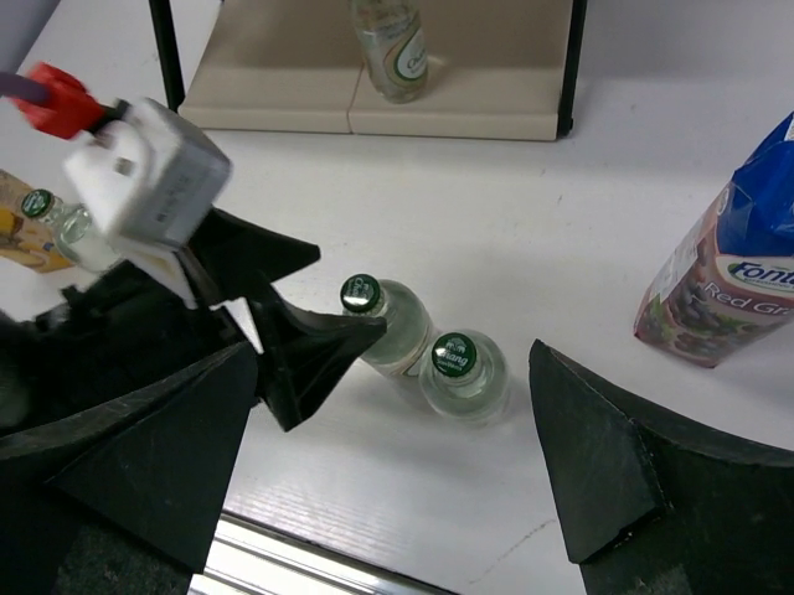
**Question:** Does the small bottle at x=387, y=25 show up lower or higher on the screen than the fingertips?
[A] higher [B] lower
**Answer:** [A]

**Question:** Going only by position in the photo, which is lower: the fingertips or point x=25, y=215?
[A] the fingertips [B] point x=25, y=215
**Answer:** [A]

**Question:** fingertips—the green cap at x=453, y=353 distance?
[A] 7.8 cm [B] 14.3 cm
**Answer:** [B]

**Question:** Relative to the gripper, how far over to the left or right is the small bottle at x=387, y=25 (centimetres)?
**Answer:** left by 1.6 cm

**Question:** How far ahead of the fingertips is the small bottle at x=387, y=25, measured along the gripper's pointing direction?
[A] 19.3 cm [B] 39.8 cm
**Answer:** [B]

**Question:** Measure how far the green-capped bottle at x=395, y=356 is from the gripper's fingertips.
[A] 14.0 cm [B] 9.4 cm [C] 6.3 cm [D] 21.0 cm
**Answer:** [D]

